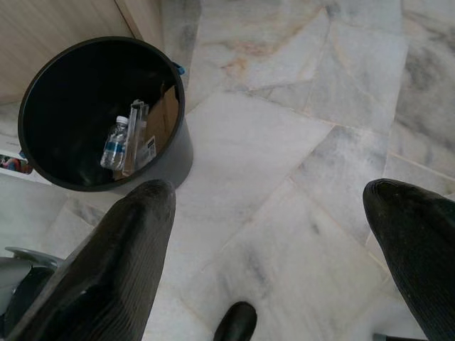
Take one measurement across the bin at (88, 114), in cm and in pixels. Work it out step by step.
Physical size ≈ 28.8 cm
Opposite edges: (17, 119), (184, 109)
Apparent size = √((184 - 17)² + (119 - 109)²) = 167 px
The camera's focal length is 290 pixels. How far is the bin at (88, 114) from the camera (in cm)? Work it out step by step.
Distance = focal length × physical size / apparent size = 290 × 28.8 / 167 = 50.0 cm
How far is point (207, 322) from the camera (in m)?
0.629
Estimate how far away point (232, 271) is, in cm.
65.3
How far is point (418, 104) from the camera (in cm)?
73.8
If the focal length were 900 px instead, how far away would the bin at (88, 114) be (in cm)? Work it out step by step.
Distance = focal length × physical size / apparent size = 900 × 28.8 / 167 = 155.2 cm
